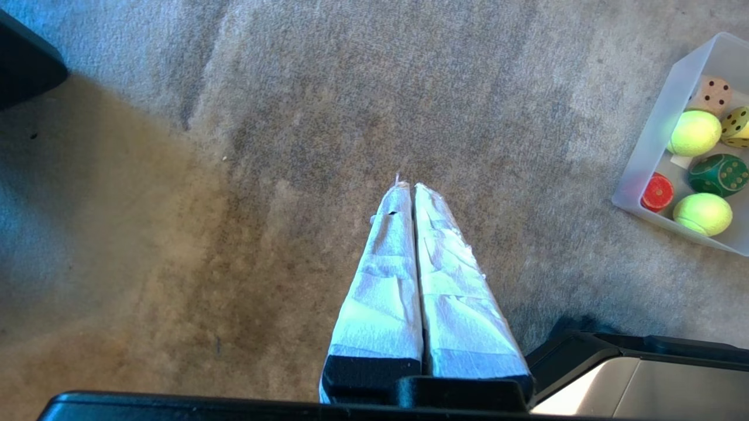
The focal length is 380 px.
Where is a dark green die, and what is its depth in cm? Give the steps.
Pixel: (718, 174)
Opposite edges: (714, 193), (723, 153)
Apparent size = √((723 - 714)² + (193 - 153)²) = 41 px
Actual size ≈ 5.8 cm
Depth = focal length · actual size / apparent size = 380 · 5.8 / 41 = 53.8 cm
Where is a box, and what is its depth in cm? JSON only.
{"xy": [718, 59], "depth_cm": 53.8}
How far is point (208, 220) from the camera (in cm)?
57.3
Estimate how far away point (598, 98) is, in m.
0.577
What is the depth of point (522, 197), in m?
0.576
